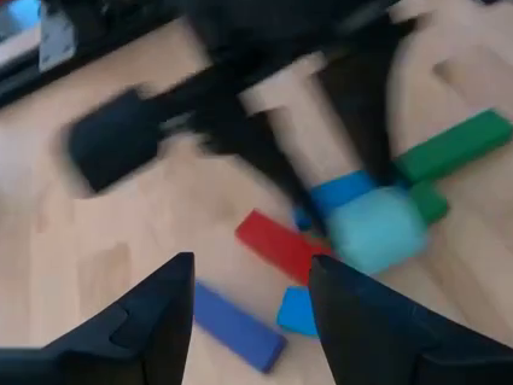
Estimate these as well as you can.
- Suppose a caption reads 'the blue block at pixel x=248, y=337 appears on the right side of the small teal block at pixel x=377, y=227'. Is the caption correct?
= no
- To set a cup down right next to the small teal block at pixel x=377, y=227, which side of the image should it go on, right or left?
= right
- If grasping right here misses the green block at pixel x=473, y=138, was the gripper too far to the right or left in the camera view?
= left
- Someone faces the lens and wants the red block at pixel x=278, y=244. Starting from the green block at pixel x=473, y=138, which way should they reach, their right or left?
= right
